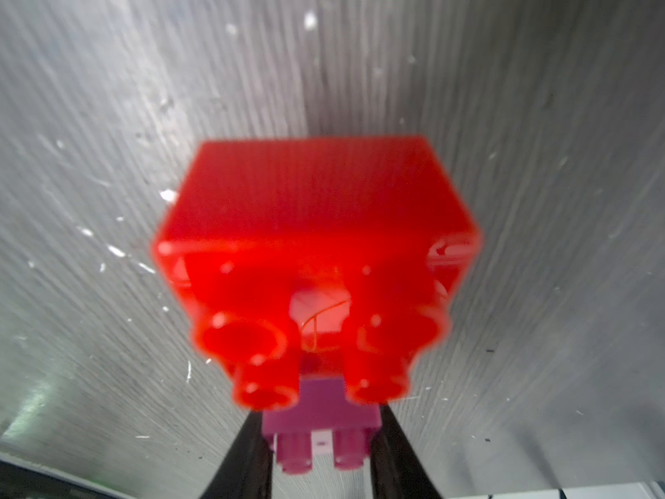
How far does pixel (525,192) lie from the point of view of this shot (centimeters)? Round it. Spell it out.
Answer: Seven centimetres
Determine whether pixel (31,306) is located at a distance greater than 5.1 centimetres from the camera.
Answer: Yep
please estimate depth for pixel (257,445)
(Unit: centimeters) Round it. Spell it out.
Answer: Seven centimetres
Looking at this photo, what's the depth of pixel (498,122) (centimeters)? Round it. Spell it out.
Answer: Six centimetres
